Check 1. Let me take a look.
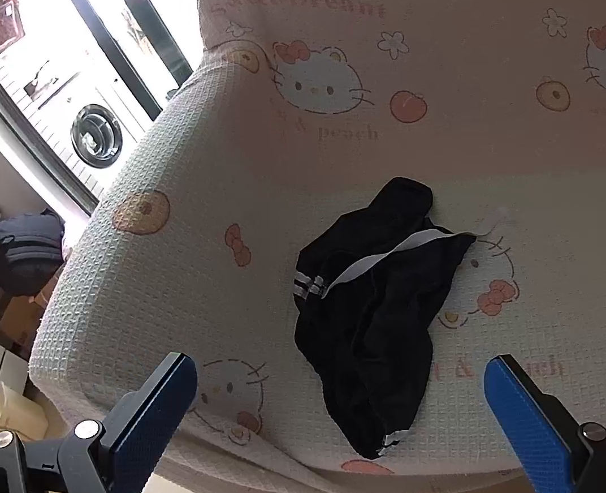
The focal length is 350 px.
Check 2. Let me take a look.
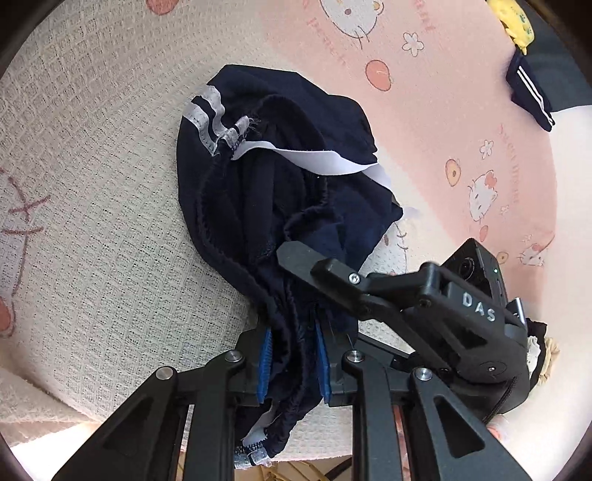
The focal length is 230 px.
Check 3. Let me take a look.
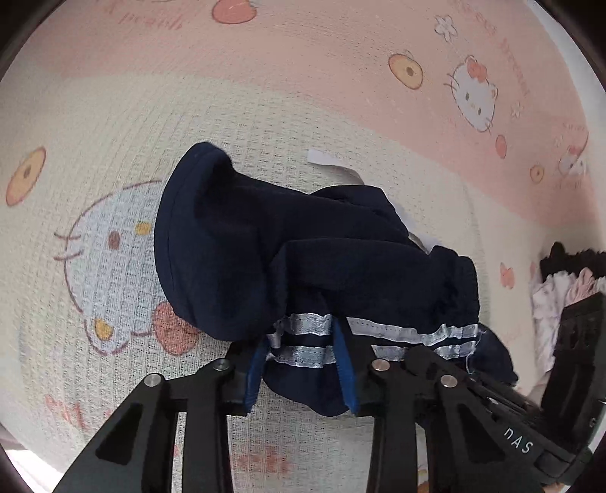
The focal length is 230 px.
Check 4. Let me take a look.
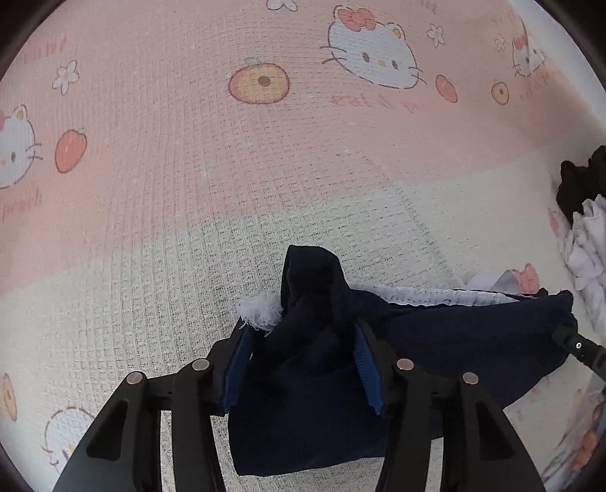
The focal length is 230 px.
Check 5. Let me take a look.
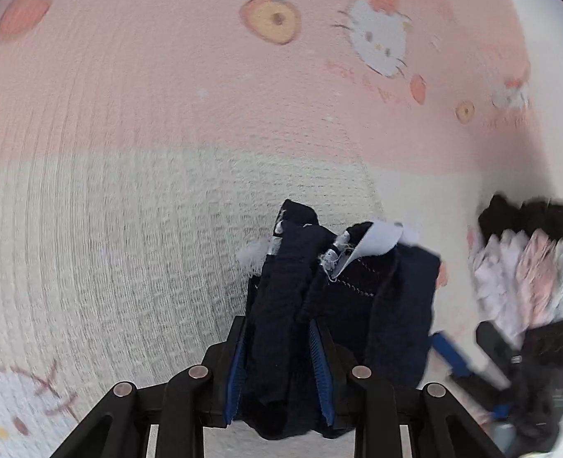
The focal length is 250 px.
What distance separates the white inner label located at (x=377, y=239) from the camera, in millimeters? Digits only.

125

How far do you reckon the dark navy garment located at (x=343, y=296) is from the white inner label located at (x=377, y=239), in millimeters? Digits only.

35

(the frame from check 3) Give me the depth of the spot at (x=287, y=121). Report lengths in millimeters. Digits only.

172

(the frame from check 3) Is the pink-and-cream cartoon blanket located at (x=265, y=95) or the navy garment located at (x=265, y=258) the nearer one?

navy garment

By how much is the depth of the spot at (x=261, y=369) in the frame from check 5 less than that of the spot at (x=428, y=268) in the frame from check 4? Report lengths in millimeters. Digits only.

75

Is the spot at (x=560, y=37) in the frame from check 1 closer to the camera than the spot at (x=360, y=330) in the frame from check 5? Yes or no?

No.

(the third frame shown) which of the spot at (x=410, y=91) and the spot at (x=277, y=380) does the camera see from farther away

spot at (x=410, y=91)

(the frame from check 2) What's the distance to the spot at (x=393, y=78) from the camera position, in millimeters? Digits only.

248

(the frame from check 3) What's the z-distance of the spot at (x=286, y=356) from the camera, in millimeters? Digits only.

106

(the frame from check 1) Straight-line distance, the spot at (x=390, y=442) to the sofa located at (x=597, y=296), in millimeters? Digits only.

284

